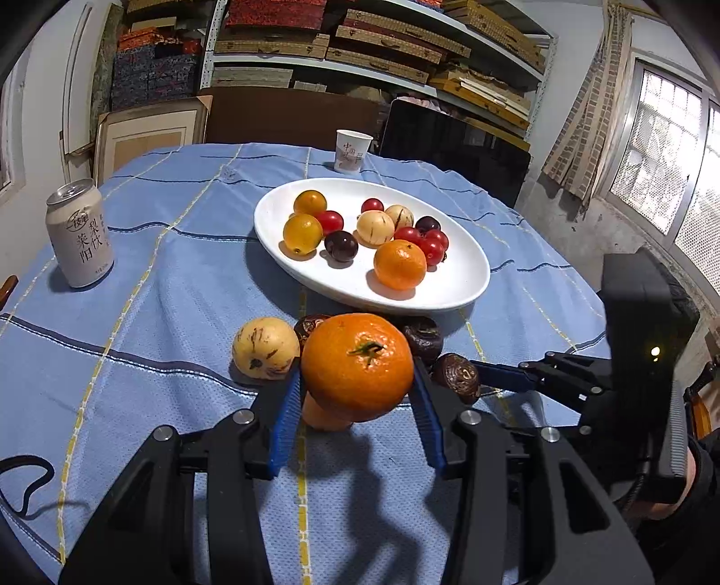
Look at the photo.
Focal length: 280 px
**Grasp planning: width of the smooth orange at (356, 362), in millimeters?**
43 millimeters

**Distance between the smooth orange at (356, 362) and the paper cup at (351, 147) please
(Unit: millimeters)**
486 millimeters

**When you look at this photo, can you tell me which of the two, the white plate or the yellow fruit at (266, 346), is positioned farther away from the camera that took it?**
the white plate

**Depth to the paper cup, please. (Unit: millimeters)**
473 millimeters

